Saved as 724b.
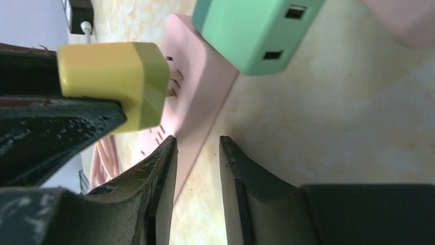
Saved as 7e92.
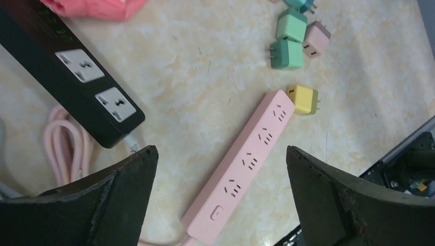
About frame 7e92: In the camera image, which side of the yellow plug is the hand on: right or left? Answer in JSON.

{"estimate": "left"}

